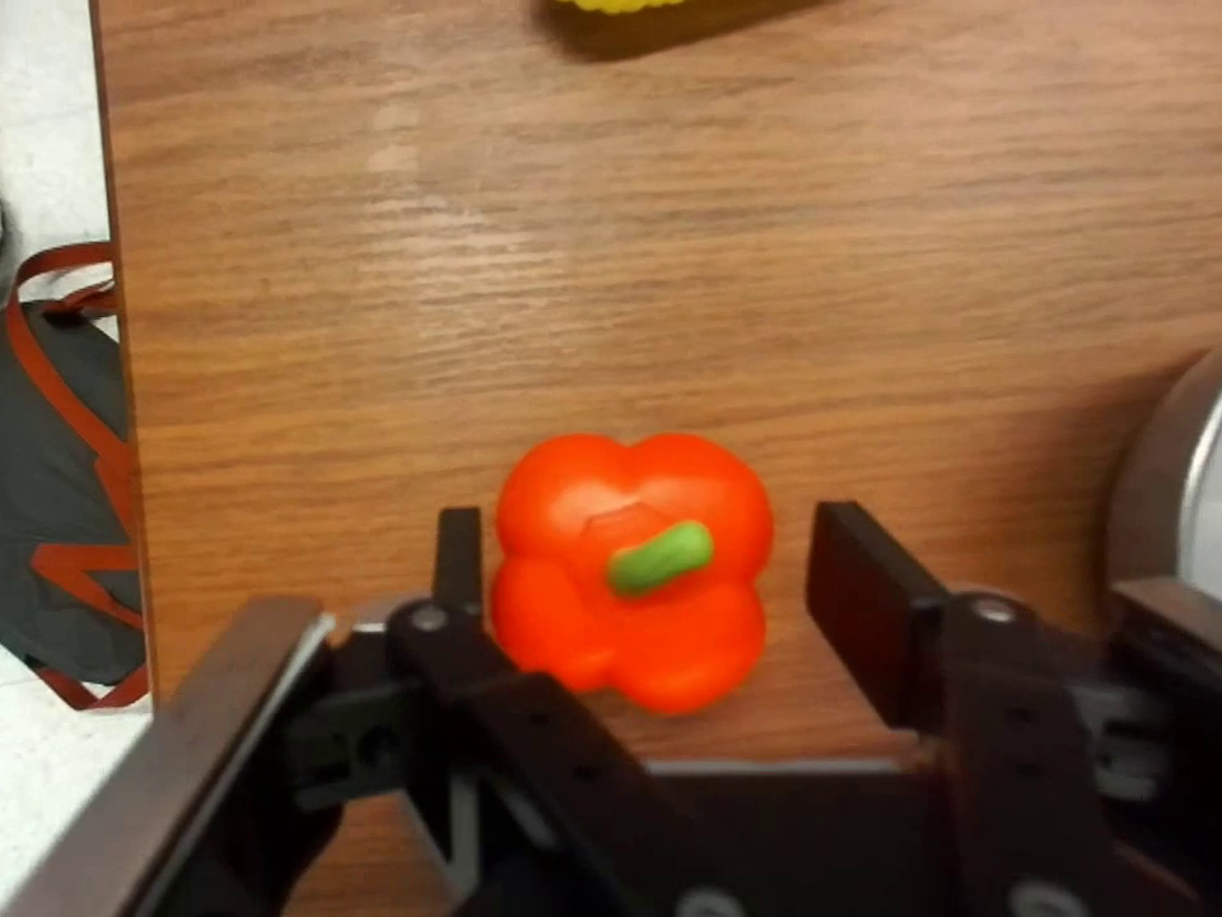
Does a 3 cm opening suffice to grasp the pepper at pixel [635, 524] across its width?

No.

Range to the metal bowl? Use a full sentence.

Relative to the camera, the metal bowl sits at a depth of 15.4 cm.

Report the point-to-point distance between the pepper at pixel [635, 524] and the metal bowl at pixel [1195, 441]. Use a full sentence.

The actual distance between the pepper at pixel [635, 524] and the metal bowl at pixel [1195, 441] is close to 9.4 cm.

